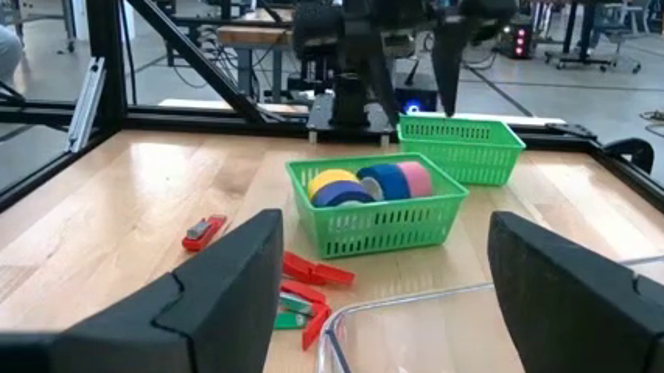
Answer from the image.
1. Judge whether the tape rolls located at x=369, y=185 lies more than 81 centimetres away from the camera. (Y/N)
N
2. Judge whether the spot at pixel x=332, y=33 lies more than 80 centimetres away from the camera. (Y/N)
N
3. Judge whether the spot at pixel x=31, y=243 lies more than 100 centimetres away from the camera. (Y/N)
N
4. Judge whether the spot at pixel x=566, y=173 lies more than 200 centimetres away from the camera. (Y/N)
N
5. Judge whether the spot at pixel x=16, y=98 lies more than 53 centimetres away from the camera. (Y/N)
Y
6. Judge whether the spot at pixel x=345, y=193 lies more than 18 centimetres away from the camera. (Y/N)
Y
